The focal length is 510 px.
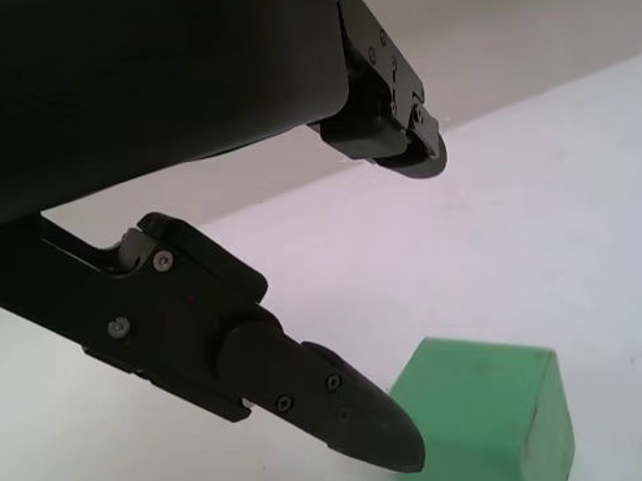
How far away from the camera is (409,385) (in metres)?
0.178

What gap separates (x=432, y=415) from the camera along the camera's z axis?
6.49 inches

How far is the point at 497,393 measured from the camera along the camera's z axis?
6.42 inches

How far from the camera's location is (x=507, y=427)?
0.502 ft

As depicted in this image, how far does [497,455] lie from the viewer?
0.487 feet

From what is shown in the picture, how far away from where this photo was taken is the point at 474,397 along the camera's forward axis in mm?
165

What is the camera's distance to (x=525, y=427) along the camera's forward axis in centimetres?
15.1

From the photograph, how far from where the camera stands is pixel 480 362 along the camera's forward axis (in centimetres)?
17.5
